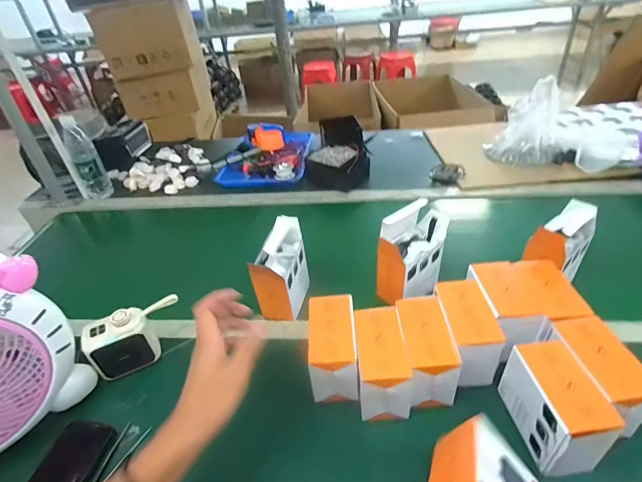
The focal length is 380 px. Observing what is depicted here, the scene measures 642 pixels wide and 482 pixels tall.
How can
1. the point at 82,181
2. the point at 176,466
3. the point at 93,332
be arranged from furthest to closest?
the point at 82,181
the point at 93,332
the point at 176,466

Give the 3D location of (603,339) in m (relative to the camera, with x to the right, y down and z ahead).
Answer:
(0.351, 0.121, 0.466)

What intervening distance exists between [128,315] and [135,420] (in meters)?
0.153

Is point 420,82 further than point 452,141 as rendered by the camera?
Yes

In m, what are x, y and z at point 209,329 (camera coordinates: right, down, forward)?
(-0.119, 0.094, 0.399)

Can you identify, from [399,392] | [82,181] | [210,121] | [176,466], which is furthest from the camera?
[210,121]

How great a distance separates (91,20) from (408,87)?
169.2cm

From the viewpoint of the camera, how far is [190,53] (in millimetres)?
1684

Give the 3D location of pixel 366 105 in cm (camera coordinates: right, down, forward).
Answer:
(25.4, -76.4, 211.6)

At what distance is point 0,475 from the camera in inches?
19.66

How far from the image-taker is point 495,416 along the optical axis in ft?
1.611

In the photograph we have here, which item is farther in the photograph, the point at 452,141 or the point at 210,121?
the point at 210,121

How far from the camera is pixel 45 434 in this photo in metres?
0.536

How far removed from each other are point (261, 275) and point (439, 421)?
1.119ft

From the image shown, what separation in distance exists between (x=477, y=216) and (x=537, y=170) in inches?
9.27

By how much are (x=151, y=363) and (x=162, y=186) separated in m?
0.677

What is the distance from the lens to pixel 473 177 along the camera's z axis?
100.6cm

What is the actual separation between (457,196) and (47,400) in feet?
3.027

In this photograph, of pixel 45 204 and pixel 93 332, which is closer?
pixel 93 332

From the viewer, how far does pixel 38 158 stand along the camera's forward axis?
110.8cm

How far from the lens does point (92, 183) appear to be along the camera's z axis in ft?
3.650

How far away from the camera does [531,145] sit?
3.438 feet

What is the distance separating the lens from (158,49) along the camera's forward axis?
63.61 inches
